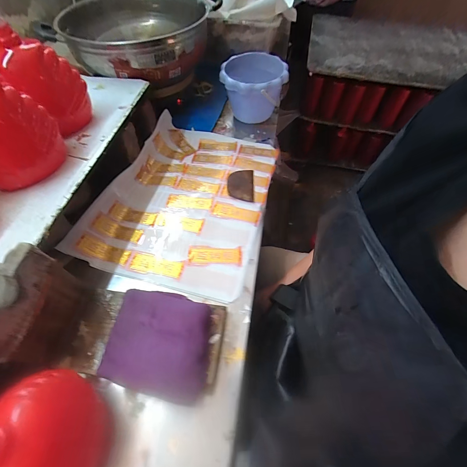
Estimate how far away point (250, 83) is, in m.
0.59
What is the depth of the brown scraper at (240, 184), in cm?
55.2
